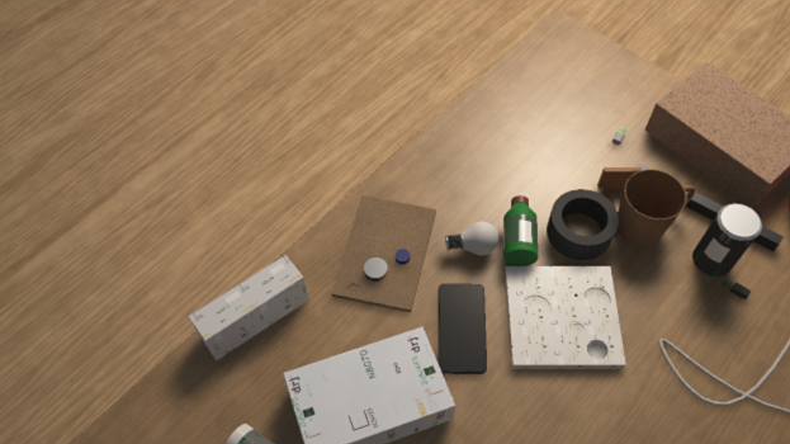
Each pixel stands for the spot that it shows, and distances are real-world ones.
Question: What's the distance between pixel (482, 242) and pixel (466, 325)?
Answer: About 5 in

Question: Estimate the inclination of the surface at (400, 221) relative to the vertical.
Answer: About 90°

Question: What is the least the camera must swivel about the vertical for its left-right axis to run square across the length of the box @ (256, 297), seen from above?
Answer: About 54°

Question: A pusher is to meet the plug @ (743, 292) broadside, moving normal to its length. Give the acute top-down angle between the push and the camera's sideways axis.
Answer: About 51°

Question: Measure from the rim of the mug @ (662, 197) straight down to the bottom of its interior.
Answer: About 4 in

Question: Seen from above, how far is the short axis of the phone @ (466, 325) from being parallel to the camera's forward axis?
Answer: About 88°

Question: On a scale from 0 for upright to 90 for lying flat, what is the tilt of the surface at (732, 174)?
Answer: About 0°

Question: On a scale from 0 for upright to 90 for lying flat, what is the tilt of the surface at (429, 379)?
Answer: About 90°

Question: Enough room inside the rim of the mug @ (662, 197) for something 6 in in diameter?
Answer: No

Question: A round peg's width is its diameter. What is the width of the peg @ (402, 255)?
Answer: About 1 in

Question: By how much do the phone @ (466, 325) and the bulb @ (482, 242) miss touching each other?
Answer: About 2 in

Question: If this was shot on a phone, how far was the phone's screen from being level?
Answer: About 33°

